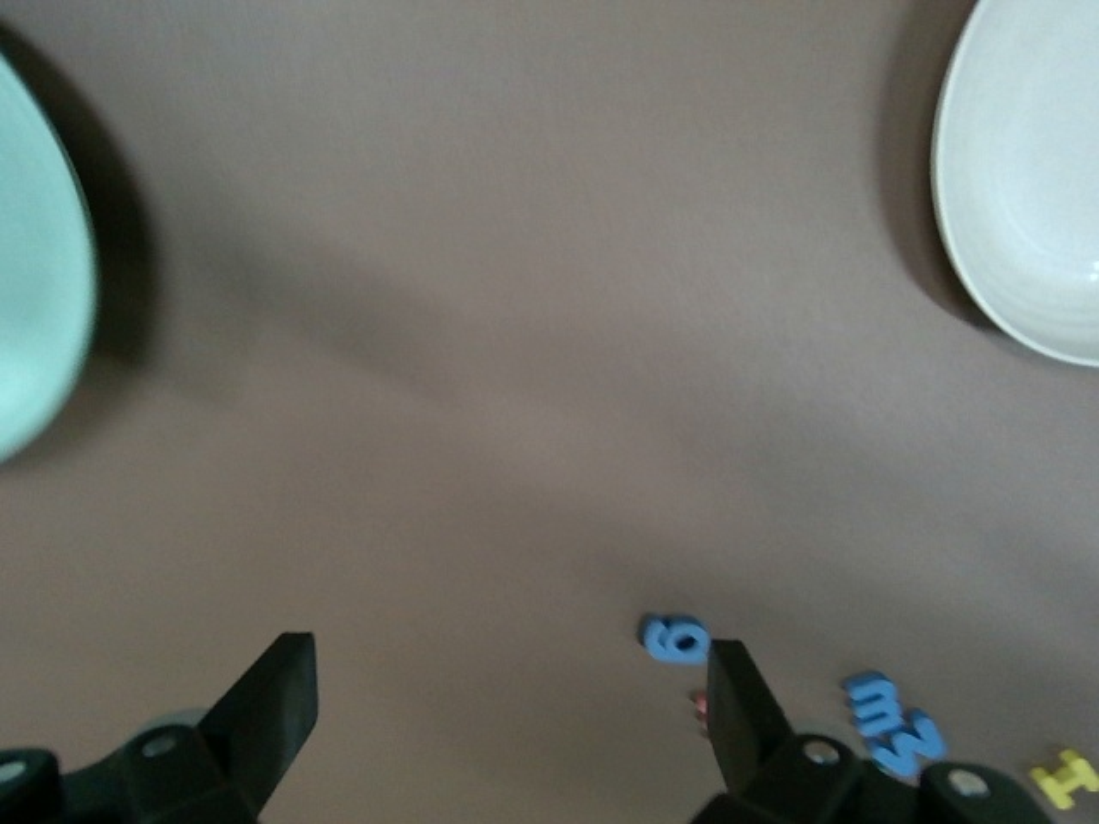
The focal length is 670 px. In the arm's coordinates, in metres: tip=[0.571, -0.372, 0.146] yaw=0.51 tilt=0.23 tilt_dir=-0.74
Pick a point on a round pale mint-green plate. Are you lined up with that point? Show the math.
Round pale mint-green plate: at (47, 249)
Spot straight below the gripper: (507, 455)
Gap right in the image ≈ -0.175 m
Gap up in the image ≈ 0.098 m
Image right, in the arm's axes = (cos(yaw), sin(yaw)) = (cos(0.51), sin(0.51)) = (0.873, 0.488)
Image up, in the arm's axes = (-sin(yaw), cos(yaw)) = (-0.488, 0.873)
Move = gap right · image right + gap up · image up = -0.175 · (0.873, 0.488) + 0.098 · (-0.488, 0.873) = (-0.201, 0.000) m
Target = tip + move = (0.571, -0.372) + (-0.201, 0.000) = (0.370, -0.372) m
Length of the move = √((-0.201)² + 0.000²) = 0.201 m
Lined up (within 0.02 m)? 0.201 ≥ 0.02, so no
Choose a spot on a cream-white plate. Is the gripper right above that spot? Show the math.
Cream-white plate: at (1017, 124)
Spot straight below the gripper: (507, 455)
Gap right in the image ≈ 0.216 m
Gap up in the image ≈ 0.138 m
Image right, in the arm's axes = (cos(yaw), sin(yaw)) = (cos(0.51), sin(0.51)) = (0.873, 0.488)
Image up, in the arm's axes = (-sin(yaw), cos(yaw)) = (-0.488, 0.873)
Move = gap right · image right + gap up · image up = 0.216 · (0.873, 0.488) + 0.138 · (-0.488, 0.873) = (0.121, 0.226) m
Target = tip + move = (0.571, -0.372) + (0.121, 0.226) = (0.692, -0.146) m
Length of the move = √(0.121² + 0.226²) = 0.256 m
Lined up (within 0.02 m)? 0.256 ≥ 0.02, so no
